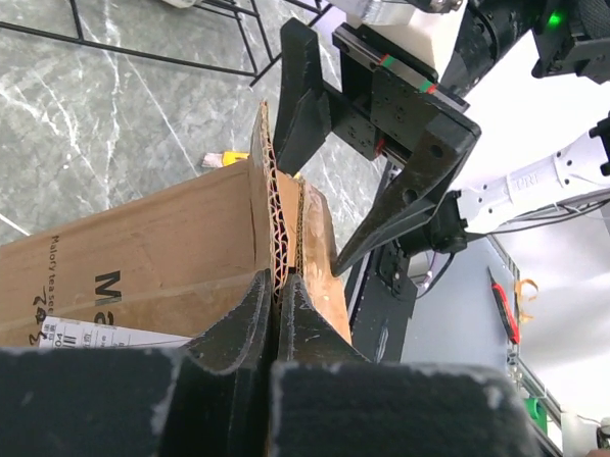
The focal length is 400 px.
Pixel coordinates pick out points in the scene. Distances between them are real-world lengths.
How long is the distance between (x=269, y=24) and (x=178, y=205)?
20.24 inches

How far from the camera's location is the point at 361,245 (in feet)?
0.787

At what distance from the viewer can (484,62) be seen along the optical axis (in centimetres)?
22.8

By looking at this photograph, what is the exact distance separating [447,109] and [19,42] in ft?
1.255

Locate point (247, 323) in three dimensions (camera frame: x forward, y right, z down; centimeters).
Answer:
(9.4, -1.4, 2.3)

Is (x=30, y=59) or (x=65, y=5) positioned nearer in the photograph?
(x=30, y=59)

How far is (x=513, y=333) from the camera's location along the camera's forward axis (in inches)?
36.95

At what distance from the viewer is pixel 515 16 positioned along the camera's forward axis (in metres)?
0.227

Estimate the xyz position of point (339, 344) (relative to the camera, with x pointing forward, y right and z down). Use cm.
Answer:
(8.3, 0.7, 2.4)

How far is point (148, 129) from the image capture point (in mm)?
425

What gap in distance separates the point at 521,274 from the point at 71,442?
128.9cm

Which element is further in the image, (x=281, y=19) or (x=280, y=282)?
(x=281, y=19)

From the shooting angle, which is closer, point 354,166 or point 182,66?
point 182,66

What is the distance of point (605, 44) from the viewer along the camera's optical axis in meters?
0.222

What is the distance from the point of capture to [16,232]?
0.315 m

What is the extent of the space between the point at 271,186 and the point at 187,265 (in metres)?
0.072

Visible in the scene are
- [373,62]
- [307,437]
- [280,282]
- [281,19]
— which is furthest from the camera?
[281,19]

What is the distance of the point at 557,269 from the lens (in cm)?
109.4

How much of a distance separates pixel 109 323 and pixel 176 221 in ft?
0.221

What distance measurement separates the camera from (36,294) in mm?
258

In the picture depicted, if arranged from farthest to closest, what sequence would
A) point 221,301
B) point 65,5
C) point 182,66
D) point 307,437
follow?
point 182,66
point 65,5
point 221,301
point 307,437

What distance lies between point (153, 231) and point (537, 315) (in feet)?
4.126

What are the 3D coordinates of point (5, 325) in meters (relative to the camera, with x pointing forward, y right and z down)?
(0.270, -0.208, 0.068)
